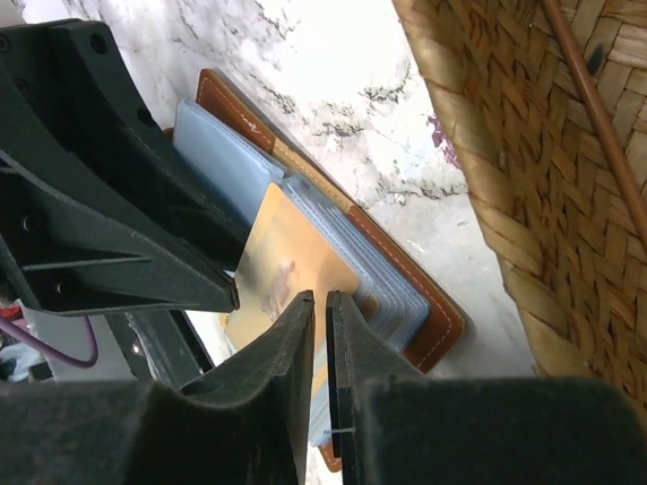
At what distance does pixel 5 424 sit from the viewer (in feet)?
0.108

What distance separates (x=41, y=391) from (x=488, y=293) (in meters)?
0.116

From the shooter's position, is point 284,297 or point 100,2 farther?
point 100,2

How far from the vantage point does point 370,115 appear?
0.145 metres

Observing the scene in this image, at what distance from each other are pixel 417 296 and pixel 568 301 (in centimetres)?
7.7

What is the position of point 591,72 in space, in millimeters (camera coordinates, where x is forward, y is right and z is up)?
(95, 59, 38)

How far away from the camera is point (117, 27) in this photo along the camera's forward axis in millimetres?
272

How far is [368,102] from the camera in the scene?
0.144 metres

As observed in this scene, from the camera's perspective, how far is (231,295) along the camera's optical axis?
0.172 metres

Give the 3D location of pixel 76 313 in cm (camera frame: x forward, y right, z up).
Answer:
(18.2, -10.0, -2.9)

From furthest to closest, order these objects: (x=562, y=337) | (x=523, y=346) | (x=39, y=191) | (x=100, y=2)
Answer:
(x=100, y=2)
(x=39, y=191)
(x=523, y=346)
(x=562, y=337)

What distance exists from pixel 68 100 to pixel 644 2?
195 millimetres

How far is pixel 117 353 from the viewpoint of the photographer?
0.423 m

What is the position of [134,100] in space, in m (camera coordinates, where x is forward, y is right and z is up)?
(0.190, -0.080, 0.060)

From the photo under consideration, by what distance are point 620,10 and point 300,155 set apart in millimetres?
110

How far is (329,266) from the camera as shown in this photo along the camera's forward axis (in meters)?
0.155

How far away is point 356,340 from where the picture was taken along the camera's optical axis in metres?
0.099

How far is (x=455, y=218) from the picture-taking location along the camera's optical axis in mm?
130

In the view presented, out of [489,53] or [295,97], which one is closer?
[489,53]

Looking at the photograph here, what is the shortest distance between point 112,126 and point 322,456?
0.175m

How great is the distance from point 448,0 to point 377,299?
3.71 inches

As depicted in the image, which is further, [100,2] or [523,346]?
[100,2]

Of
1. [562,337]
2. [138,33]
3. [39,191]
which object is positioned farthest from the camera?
[138,33]
